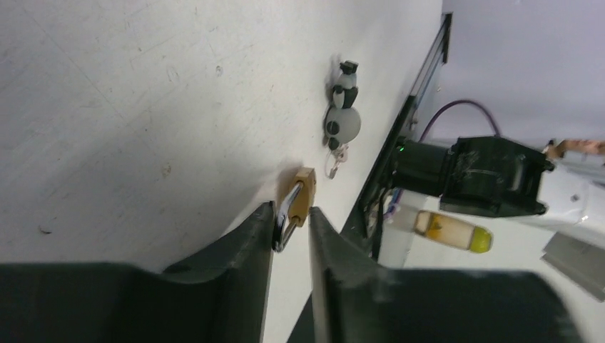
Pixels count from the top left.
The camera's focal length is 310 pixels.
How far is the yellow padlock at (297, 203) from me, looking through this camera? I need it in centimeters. Approx. 18 cm.
